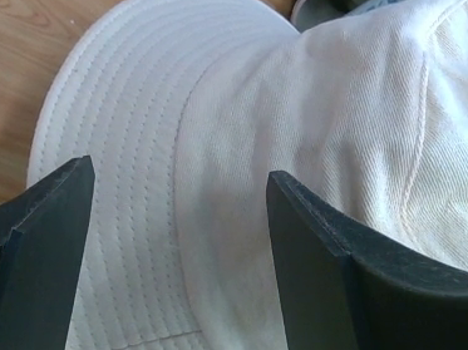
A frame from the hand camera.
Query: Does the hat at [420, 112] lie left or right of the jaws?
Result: Right, judging by the image.
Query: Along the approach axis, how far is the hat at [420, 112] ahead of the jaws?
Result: Something like 0.010 m.
